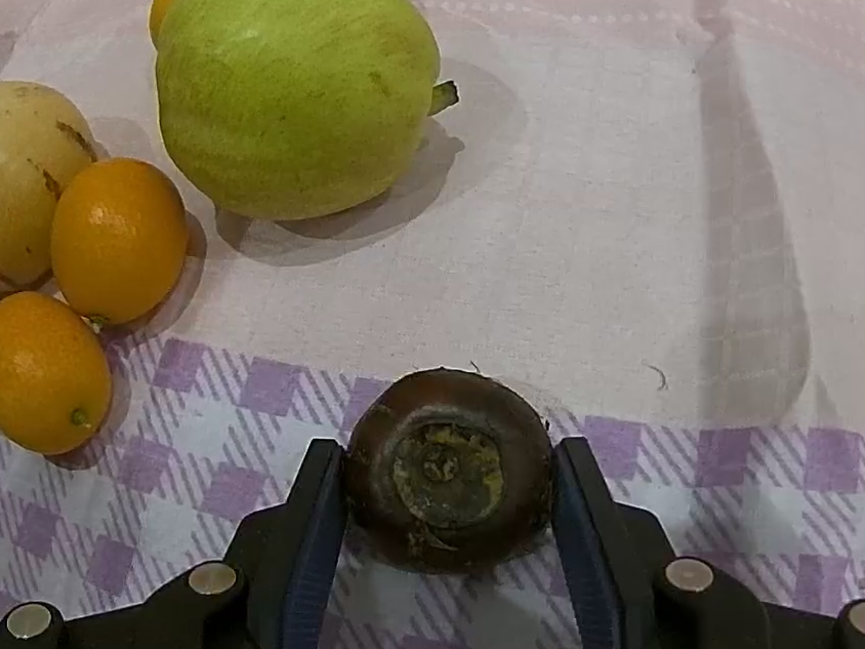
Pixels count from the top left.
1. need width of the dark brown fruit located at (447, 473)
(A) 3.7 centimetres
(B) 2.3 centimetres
(A)
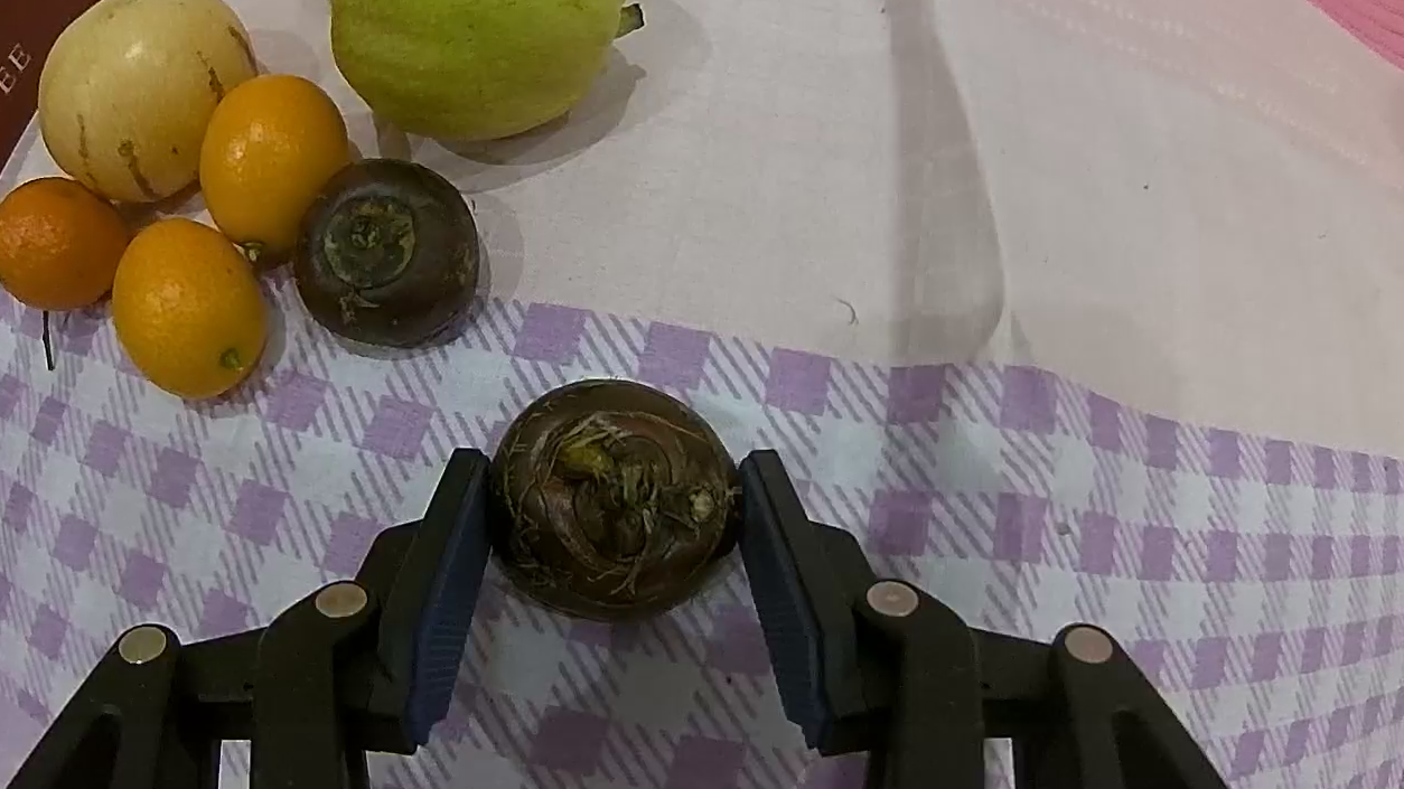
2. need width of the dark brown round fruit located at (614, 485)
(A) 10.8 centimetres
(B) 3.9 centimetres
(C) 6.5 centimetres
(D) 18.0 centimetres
(B)
